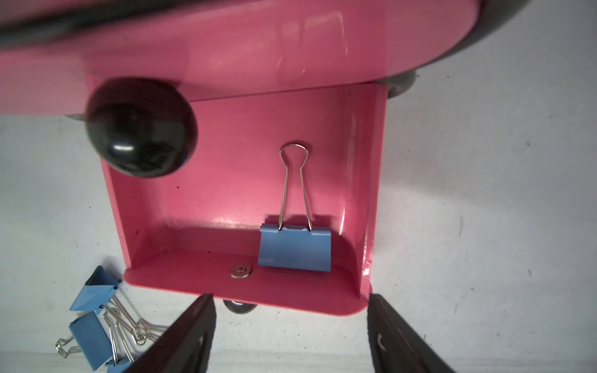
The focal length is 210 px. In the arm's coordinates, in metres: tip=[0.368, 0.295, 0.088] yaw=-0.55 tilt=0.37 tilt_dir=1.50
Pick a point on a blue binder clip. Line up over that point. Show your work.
Blue binder clip: pixel (293, 246)
Where the gripper would land: (306, 254)
Error right in the picture ≈ -0.009 m
Error up in the picture ≈ 0.004 m
Picture right, in the arm's axes = (cos(yaw), sin(yaw)) = (cos(-0.55), sin(-0.55)) = (0.853, -0.523)
Picture up, in the arm's axes = (-sin(yaw), cos(yaw)) = (0.523, 0.853)
Move = error right × picture right + error up × picture up = -0.009 × (0.853, -0.523) + 0.004 × (0.523, 0.853) = (-0.006, 0.008) m
Goal = tip + move = (0.368, 0.295) + (-0.006, 0.008) = (0.362, 0.303) m
Length of the move = √((-0.006)² + 0.008²) = 0.010 m
Lined up before the move (within 0.02 m)? 0.010 < 0.02, so yes
